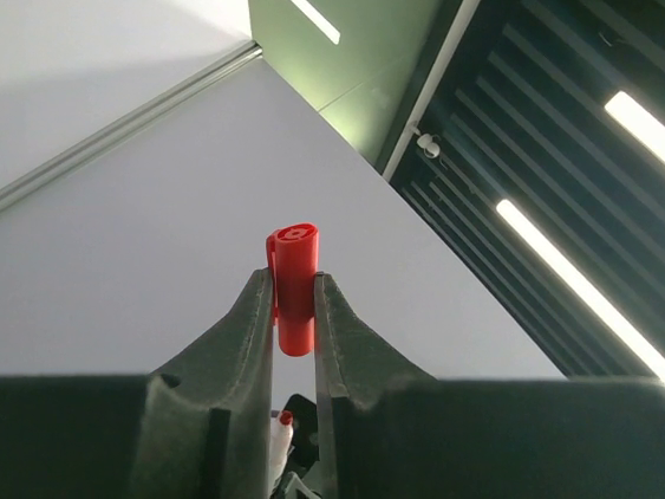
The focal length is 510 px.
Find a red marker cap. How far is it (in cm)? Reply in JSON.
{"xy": [293, 241], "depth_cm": 13.9}
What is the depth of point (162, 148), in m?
1.00
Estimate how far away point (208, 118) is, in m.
1.04
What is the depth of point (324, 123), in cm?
105.9
